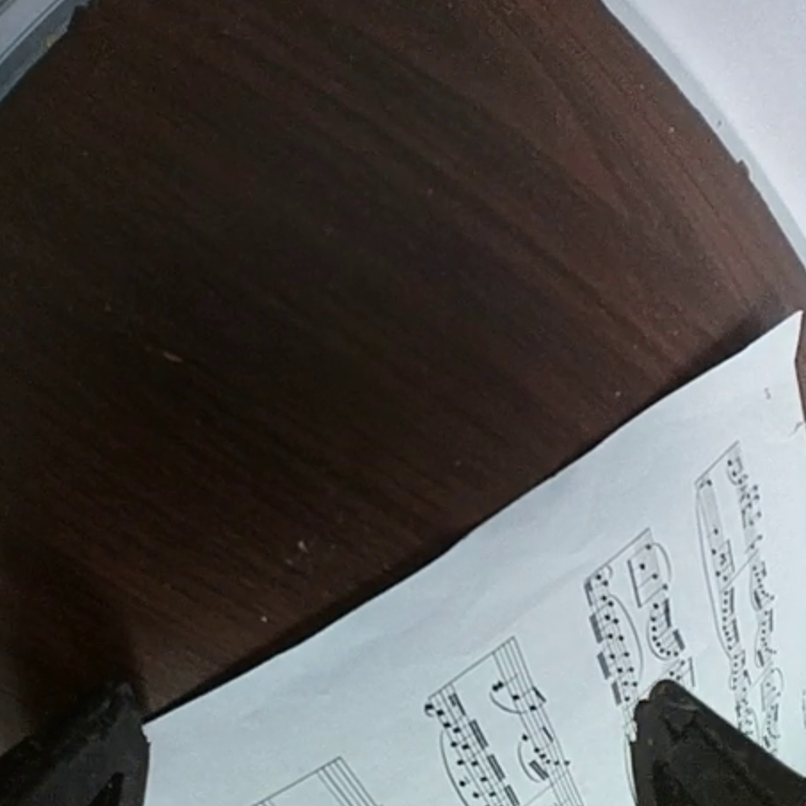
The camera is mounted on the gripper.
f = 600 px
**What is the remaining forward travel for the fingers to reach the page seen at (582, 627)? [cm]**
I'd say 3.9 cm.

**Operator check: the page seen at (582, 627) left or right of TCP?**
Looks like right.

